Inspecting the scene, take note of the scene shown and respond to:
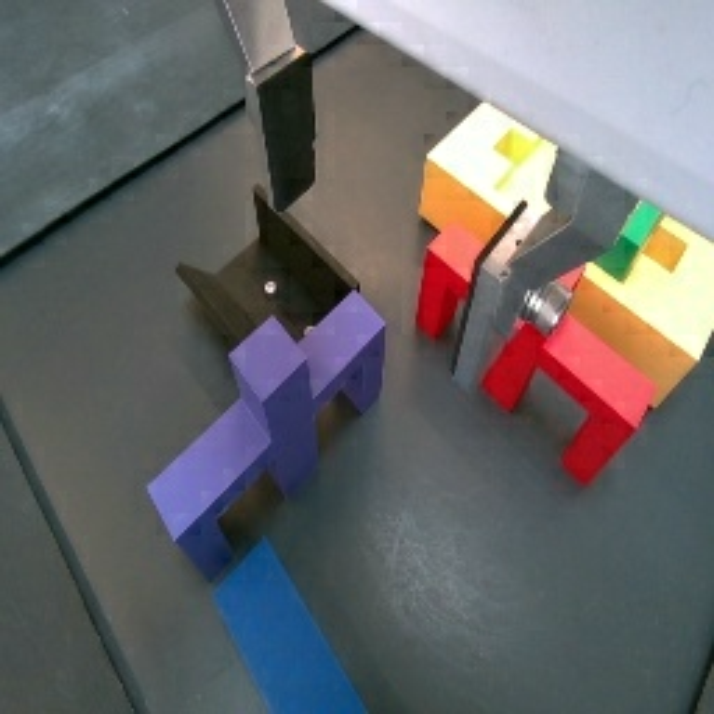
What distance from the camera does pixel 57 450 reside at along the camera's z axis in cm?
31.2

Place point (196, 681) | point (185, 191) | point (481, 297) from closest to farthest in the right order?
1. point (481, 297)
2. point (196, 681)
3. point (185, 191)

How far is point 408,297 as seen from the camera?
1.236 ft

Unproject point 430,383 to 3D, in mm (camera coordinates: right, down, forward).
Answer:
(64, 16, 340)

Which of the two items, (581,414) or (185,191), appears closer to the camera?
(581,414)

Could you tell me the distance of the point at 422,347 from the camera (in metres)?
0.354

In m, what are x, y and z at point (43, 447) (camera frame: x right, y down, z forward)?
(-0.222, 0.050, 0.313)

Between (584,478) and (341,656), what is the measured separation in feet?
0.616

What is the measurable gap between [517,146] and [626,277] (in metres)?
0.140

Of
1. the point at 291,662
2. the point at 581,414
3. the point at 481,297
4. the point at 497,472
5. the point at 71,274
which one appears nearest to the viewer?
the point at 481,297

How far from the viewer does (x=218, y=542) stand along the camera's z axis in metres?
0.256

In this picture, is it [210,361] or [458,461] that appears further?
[210,361]

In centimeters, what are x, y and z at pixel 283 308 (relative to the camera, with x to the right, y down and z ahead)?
(-5.5, -3.0, 36.3)

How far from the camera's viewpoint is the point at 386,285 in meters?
0.382

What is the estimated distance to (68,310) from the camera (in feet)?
1.202

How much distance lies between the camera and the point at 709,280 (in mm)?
315

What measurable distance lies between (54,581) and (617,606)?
348mm

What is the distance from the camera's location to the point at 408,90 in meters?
0.510

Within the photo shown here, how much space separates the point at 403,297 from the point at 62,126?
15.30 inches

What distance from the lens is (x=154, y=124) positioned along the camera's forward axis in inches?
18.41

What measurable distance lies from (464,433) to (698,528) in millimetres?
161

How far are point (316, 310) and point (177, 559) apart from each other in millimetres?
173

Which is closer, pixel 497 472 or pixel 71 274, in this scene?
pixel 497 472
